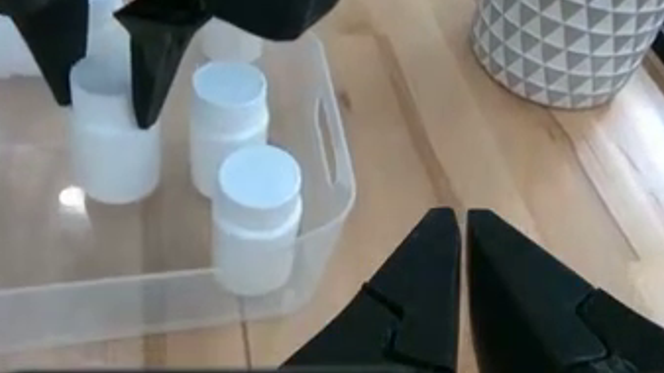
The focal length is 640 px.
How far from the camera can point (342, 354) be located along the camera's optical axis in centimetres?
6.4

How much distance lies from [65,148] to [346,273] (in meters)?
0.173

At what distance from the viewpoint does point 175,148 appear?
15.27 inches

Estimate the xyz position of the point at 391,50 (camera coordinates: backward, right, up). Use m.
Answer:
(-0.470, 0.045, 0.102)

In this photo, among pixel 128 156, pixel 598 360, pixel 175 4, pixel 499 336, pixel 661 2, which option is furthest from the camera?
pixel 661 2

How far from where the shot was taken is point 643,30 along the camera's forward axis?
394 millimetres

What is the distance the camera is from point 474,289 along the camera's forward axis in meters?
0.094

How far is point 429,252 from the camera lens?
8.8 centimetres

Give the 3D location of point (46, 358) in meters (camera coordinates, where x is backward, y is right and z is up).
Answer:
(-0.306, -0.124, -0.075)

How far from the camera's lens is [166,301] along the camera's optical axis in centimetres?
29.0

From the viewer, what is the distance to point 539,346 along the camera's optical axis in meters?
0.070

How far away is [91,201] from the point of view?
0.360 m

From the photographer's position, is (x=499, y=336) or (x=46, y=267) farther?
(x=46, y=267)

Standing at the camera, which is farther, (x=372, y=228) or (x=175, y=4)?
(x=372, y=228)

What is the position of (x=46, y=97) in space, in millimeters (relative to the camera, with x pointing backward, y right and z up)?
(-401, -168, 54)

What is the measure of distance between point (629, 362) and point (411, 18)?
1.528ft

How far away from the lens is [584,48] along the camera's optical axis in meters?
0.400

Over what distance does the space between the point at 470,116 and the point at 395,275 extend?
36.8cm

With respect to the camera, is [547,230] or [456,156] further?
[456,156]

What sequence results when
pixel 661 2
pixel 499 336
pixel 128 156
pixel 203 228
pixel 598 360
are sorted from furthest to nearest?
1. pixel 661 2
2. pixel 203 228
3. pixel 128 156
4. pixel 499 336
5. pixel 598 360

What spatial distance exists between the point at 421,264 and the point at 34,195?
32.1cm

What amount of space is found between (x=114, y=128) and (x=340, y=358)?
0.267 meters

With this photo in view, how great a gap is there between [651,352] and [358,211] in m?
0.314
